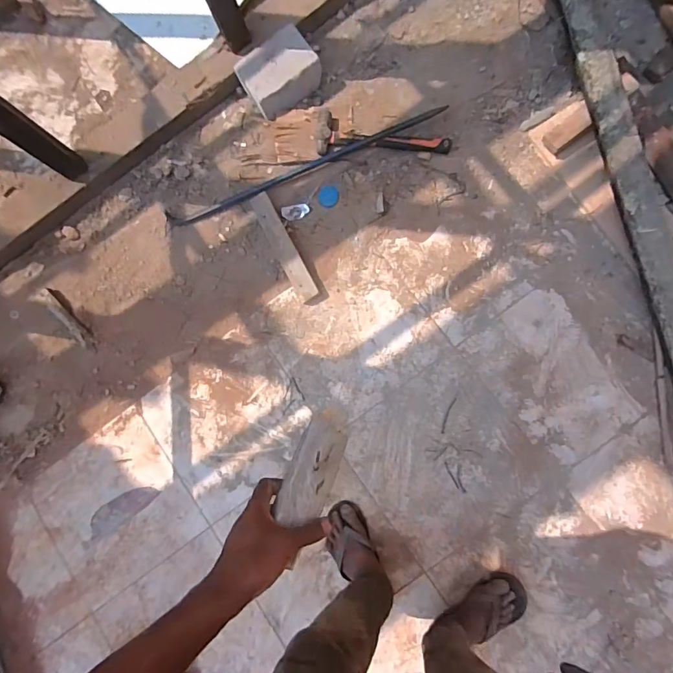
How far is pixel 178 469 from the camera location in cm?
112.3

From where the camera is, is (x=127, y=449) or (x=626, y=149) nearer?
(x=626, y=149)

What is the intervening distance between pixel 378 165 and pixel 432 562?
1030mm

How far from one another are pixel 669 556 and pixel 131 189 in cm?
169.1

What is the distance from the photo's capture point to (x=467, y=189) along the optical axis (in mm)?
1114

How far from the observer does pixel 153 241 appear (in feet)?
4.014

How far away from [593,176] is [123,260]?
127.9 centimetres

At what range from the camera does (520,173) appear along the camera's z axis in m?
1.091

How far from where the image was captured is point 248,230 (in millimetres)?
1183

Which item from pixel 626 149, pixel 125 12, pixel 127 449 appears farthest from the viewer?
pixel 125 12

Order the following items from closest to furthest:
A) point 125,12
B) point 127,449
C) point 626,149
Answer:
point 626,149 → point 127,449 → point 125,12

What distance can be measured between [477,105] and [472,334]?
60.1 centimetres

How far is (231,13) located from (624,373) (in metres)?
1.305

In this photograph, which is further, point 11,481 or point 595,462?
point 11,481

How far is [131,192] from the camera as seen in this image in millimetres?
1246

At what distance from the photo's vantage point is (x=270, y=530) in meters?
0.427

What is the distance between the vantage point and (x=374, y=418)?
1.088m

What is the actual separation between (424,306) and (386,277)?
0.126 metres

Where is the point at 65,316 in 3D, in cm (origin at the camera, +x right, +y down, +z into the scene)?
(-77.0, -5.8, 119.8)

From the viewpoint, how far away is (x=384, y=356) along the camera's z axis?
1107 mm

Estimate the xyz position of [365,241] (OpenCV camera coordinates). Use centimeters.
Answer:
(7.8, -25.8, 114.0)

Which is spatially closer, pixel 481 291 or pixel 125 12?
pixel 481 291

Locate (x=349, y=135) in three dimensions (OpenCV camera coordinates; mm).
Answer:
(35, -532, 1117)
